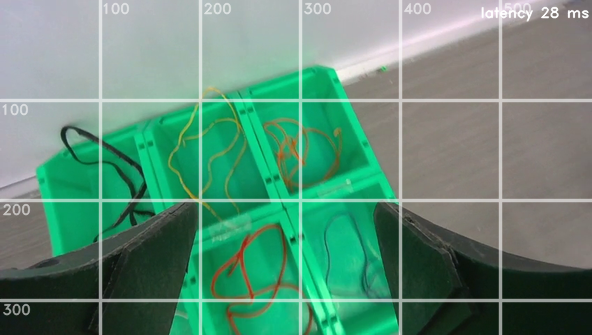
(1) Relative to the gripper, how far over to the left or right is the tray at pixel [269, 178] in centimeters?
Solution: 2.7 left
